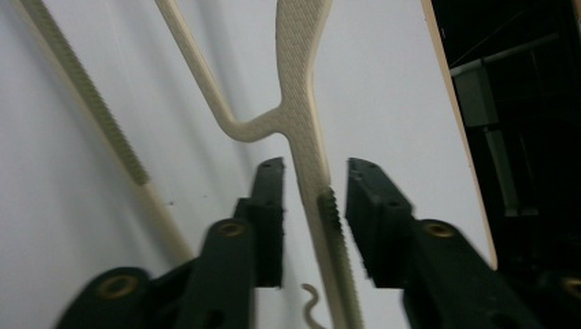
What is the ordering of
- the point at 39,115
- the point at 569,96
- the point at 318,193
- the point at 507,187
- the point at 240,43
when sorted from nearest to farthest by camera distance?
the point at 318,193 < the point at 39,115 < the point at 240,43 < the point at 507,187 < the point at 569,96

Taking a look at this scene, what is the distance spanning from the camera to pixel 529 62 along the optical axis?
4.092 ft

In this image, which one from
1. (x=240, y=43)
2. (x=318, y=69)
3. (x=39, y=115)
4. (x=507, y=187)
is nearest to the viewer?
(x=39, y=115)

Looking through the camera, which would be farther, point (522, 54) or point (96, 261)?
point (522, 54)

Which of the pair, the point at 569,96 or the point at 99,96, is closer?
the point at 99,96

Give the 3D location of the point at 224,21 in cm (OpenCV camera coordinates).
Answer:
(-4.0, -8.9, 18.3)

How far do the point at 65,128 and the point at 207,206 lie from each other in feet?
0.23

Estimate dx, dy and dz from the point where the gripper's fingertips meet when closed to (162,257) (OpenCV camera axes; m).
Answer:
(-0.068, 0.035, 0.026)

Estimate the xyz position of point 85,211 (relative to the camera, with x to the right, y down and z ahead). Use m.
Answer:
(-0.084, 0.019, 0.122)

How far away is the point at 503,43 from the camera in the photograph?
132.6 centimetres

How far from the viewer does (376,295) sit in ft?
0.73

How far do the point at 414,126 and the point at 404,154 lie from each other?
0.142 feet

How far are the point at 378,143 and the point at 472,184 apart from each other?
0.21 m

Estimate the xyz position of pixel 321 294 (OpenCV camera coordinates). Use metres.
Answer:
(0.021, 0.086, 0.197)

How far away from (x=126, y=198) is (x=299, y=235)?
105 mm

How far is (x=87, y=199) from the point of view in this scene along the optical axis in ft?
0.41

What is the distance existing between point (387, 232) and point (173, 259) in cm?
10.8

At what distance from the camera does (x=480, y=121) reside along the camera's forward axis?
4.733ft

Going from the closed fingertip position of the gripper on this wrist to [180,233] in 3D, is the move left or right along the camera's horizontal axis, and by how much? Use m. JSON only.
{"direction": "left", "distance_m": 0.062}

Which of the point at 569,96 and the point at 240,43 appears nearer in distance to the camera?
the point at 240,43

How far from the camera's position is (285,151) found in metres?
0.20

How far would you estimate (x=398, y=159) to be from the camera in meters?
0.29

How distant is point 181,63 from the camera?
160 millimetres

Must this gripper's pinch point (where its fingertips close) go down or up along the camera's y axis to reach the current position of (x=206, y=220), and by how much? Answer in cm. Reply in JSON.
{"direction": "down", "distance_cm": 2.0}

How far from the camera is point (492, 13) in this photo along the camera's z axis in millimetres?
1320

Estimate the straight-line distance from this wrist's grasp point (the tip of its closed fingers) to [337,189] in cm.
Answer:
11.6

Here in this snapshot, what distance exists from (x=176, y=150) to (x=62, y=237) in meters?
0.06
